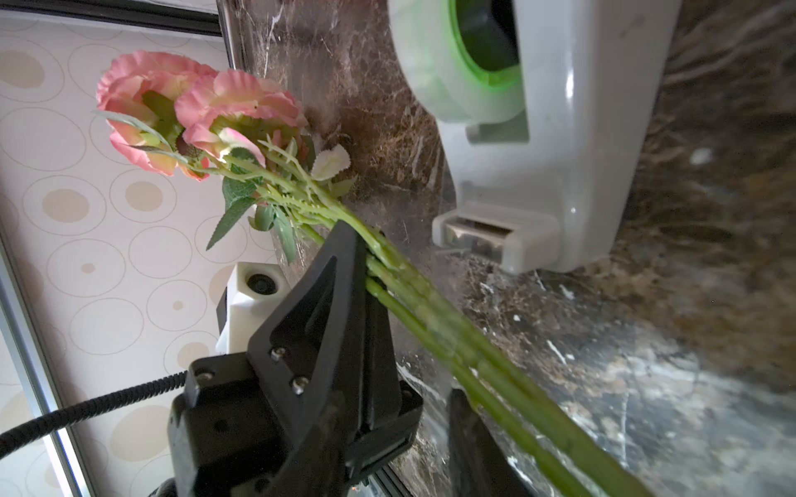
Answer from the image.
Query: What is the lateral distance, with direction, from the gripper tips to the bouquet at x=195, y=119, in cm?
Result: 12 cm to the left.
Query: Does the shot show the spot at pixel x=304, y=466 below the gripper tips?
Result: Yes.
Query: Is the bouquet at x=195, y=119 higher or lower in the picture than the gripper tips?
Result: Higher.
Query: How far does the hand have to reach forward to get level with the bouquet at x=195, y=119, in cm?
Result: 11 cm.
